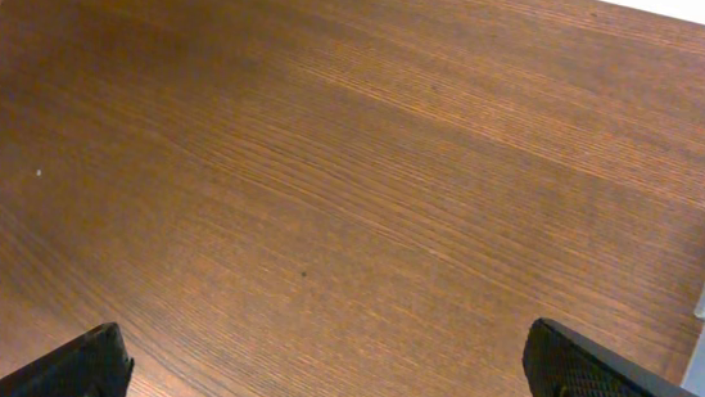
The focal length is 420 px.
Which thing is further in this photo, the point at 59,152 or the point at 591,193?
the point at 59,152

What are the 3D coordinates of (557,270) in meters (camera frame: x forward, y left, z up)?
(0.304, -0.146, -0.051)

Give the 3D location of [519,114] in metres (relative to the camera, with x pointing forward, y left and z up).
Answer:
(0.338, -0.133, 0.067)

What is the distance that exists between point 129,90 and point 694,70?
1.584ft

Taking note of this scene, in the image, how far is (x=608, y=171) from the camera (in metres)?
0.318

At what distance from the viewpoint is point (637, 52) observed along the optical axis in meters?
0.339

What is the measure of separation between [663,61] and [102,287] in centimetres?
49.1

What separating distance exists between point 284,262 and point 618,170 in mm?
262

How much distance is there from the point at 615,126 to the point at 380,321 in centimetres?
23.3

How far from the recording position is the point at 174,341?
0.323 metres

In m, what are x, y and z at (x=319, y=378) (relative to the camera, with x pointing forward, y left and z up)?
(0.304, 0.025, -0.131)

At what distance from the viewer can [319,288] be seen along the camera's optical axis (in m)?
0.321

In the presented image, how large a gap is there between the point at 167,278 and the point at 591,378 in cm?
32.8

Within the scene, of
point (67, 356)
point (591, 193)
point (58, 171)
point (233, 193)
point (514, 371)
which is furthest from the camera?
point (58, 171)

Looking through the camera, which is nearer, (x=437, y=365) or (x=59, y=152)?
(x=437, y=365)

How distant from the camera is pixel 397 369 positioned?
0.299m

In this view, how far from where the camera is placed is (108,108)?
389 mm

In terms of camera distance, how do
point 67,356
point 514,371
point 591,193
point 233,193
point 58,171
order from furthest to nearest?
point 58,171
point 233,193
point 591,193
point 514,371
point 67,356

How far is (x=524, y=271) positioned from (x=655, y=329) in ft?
0.291

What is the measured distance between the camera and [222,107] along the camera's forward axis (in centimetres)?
37.3

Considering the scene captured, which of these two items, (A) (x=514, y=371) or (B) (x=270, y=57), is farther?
(B) (x=270, y=57)

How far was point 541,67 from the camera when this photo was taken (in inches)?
13.63

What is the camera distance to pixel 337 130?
354 millimetres
